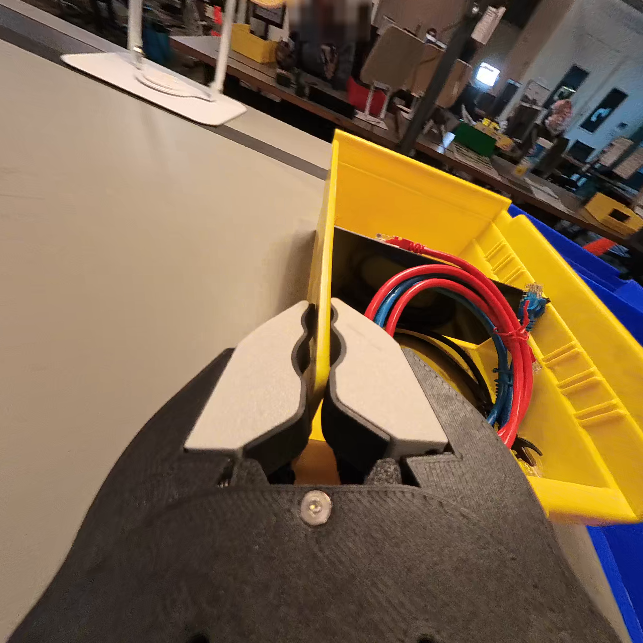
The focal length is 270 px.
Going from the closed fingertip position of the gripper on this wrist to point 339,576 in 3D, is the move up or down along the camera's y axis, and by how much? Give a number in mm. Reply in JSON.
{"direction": "down", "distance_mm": 48}

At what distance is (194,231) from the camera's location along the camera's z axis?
10.26 inches

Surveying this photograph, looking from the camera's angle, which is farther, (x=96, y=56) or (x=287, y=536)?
(x=96, y=56)

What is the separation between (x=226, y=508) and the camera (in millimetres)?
50

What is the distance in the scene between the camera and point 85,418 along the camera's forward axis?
0.143 metres

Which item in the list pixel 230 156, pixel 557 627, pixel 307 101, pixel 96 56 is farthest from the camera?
pixel 307 101

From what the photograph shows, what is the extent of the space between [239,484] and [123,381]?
0.144m

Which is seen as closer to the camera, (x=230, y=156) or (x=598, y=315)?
(x=598, y=315)

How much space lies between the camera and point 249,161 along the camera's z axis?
38.9 cm

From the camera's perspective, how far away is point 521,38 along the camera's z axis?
15.951ft

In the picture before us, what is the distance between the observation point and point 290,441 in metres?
0.071

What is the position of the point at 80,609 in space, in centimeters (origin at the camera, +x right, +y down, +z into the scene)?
(-3.5, 4.2, 3.9)

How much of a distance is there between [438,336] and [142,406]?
0.753 feet

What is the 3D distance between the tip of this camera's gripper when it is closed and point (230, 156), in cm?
34.7

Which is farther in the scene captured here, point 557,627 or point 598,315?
point 598,315

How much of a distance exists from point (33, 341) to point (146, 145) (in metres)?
0.284

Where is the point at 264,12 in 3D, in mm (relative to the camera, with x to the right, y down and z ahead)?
(-431, -2349, 2049)

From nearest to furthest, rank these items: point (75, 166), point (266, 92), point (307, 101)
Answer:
point (75, 166) → point (307, 101) → point (266, 92)

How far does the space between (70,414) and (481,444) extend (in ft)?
0.619

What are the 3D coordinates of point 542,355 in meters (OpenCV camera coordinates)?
(0.179, 0.027, 0.218)

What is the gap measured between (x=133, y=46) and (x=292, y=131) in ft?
0.910

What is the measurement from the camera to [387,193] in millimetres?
303

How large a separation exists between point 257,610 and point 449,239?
0.371 meters

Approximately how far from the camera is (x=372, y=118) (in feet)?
5.196

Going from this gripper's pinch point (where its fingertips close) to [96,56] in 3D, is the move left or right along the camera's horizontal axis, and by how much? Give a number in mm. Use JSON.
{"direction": "left", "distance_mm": 358}

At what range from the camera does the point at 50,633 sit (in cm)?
3.9

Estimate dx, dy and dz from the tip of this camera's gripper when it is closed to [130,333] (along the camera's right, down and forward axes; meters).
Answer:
(-0.126, 0.017, 0.035)
